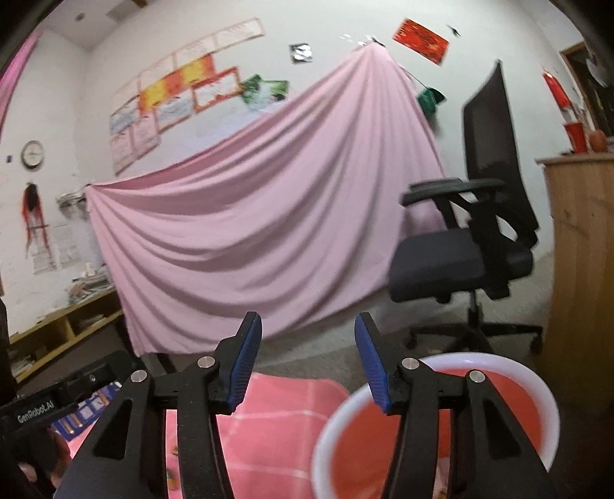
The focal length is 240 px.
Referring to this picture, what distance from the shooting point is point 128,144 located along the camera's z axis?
100.3cm

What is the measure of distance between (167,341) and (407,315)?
1273mm

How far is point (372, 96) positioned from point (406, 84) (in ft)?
0.661

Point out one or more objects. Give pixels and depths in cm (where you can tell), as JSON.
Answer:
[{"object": "bin", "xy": [537, 388]}, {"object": "table", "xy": [284, 422], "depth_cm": 24.4}]

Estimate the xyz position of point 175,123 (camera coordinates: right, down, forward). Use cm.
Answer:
(-69.3, -71.2, 98.5)

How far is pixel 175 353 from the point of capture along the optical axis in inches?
42.30

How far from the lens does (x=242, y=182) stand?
3.236 feet

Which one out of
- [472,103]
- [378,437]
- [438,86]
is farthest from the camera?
[438,86]

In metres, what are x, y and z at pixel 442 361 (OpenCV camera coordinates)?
(0.195, 0.148, 0.268)

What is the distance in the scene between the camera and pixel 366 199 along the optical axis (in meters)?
0.962

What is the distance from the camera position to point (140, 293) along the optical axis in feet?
3.361

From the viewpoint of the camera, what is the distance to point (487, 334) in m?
0.619

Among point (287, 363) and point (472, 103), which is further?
point (287, 363)

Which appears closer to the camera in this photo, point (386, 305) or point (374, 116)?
point (374, 116)

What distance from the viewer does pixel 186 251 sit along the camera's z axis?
3.313 feet

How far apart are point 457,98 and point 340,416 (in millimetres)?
1484

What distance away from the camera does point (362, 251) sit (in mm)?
1009

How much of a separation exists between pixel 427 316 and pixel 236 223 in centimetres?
106.4
